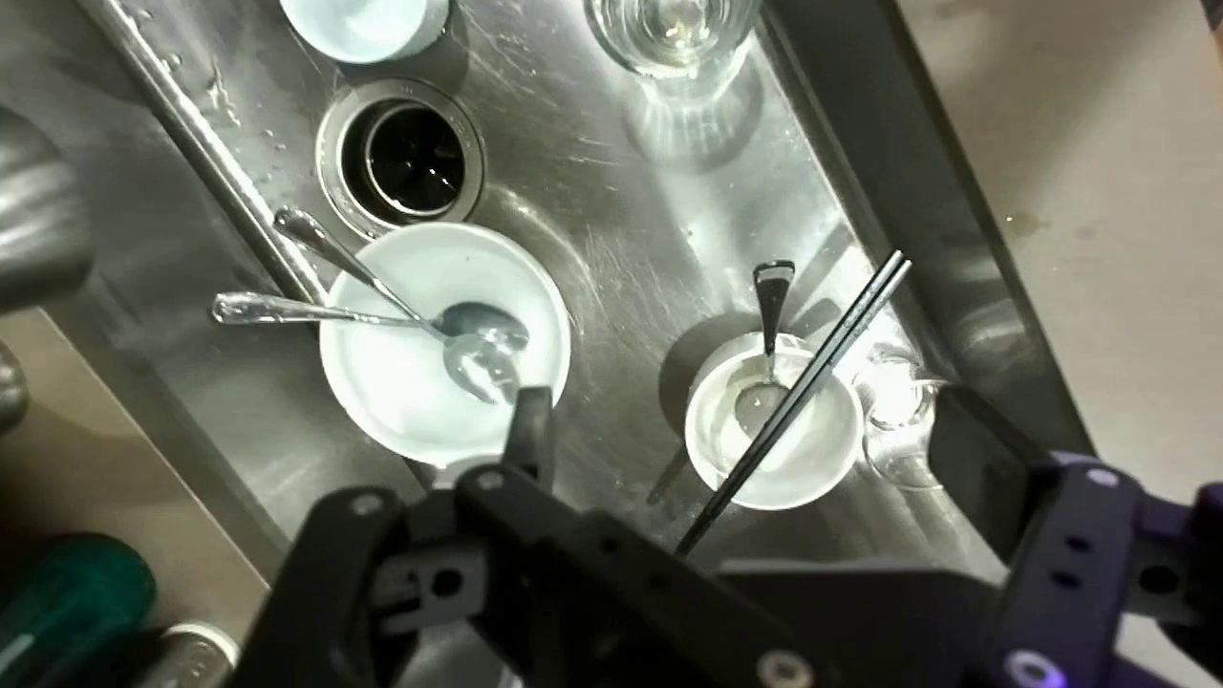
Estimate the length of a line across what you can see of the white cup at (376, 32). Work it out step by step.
Physical size ~ 8.3 cm
Opposite edges: (297, 32), (440, 32)
Size in pixels = 440 - 297 = 143 px
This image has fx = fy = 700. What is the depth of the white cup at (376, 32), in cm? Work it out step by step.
Distance from the camera = focal length * physical size / size in pixels = 700 * 8.3 / 143 = 40.6 cm
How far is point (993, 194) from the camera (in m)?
0.287
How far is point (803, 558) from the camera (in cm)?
53.2
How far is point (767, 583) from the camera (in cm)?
9.4
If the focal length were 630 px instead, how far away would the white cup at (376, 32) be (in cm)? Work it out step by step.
Distance from the camera = focal length * physical size / size in pixels = 630 * 8.3 / 143 = 36.6 cm
